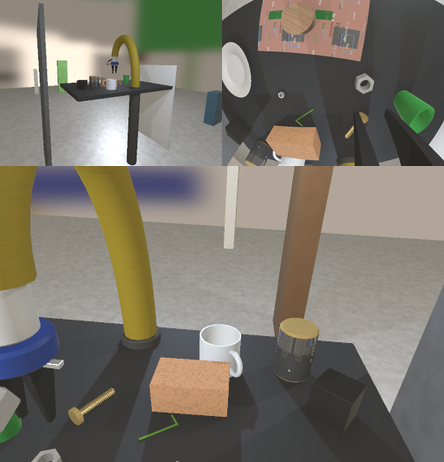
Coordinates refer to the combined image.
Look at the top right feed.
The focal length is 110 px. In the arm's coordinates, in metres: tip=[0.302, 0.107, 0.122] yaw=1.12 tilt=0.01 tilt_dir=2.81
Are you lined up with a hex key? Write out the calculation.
Hex key: pixel (302, 116)
Going straight down, the gripper lands at: (357, 82)
Error right in the picture ≈ -0.118 m
Error up in the picture ≈ -0.092 m
Picture right, in the arm's axes = (cos(yaw), sin(yaw)) = (cos(1.12), sin(1.12)) = (0.436, 0.900)
Picture up, in the arm's axes = (-sin(yaw), cos(yaw)) = (-0.900, 0.436)
Move = error right · picture right + error up · picture up = -0.118 · (0.436, 0.900) + (-0.092) · (-0.900, 0.436) = (0.031, -0.146) m
New position = tip + move = (0.302, 0.107) + (0.031, -0.146) = (0.333, -0.039) m
Distance to move = √(0.031² + (-0.146)²) = 0.149 m
Lined up (within 0.02 m)? 0.149 ≥ 0.02, so no
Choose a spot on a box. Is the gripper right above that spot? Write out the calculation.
Box: pixel (295, 142)
Going straight down, the gripper lands at: (357, 82)
Error right in the picture ≈ -0.132 m
Error up in the picture ≈ -0.132 m
Picture right, in the arm's axes = (cos(yaw), sin(yaw)) = (cos(1.12), sin(1.12)) = (0.436, 0.900)
Picture up, in the arm's axes = (-sin(yaw), cos(yaw)) = (-0.900, 0.436)
Move = error right · picture right + error up · picture up = -0.132 · (0.436, 0.900) + (-0.132) · (-0.900, 0.436) = (0.061, -0.176) m
New position = tip + move = (0.302, 0.107) + (0.061, -0.176) = (0.363, -0.069) m
Distance to move = √(0.061² + (-0.176)²) = 0.186 m
Lined up (within 0.02 m)? 0.186 ≥ 0.02, so no
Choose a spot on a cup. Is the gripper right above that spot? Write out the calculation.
Cup: pixel (412, 109)
Going straight down, the gripper lands at: (357, 82)
Error right in the picture ≈ 0.097 m
Error up in the picture ≈ -0.030 m
Picture right, in the arm's axes = (cos(yaw), sin(yaw)) = (cos(1.12), sin(1.12)) = (0.436, 0.900)
Picture up, in the arm's axes = (-sin(yaw), cos(yaw)) = (-0.900, 0.436)
Move = error right · picture right + error up · picture up = 0.097 · (0.436, 0.900) + (-0.030) · (-0.900, 0.436) = (0.069, 0.074) m
New position = tip + move = (0.302, 0.107) + (0.069, 0.074) = (0.371, 0.181) m
Distance to move = √(0.069² + 0.074²) = 0.101 m
Lined up (within 0.02 m)? 0.101 ≥ 0.02, so no
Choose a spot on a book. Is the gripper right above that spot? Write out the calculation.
Book: pixel (327, 32)
Going straight down, the gripper lands at: (357, 82)
Error right in the picture ≈ -0.050 m
Error up in the picture ≈ 0.087 m
Picture right, in the arm's axes = (cos(yaw), sin(yaw)) = (cos(1.12), sin(1.12)) = (0.436, 0.900)
Picture up, in the arm's axes = (-sin(yaw), cos(yaw)) = (-0.900, 0.436)
Move = error right · picture right + error up · picture up = -0.050 · (0.436, 0.900) + 0.087 · (-0.900, 0.436) = (-0.100, -0.007) m
New position = tip + move = (0.302, 0.107) + (-0.100, -0.007) = (0.202, 0.100) m
Distance to move = √((-0.100)² + (-0.007)²) = 0.100 m
Lined up (within 0.02 m)? 0.100 ≥ 0.02, so no
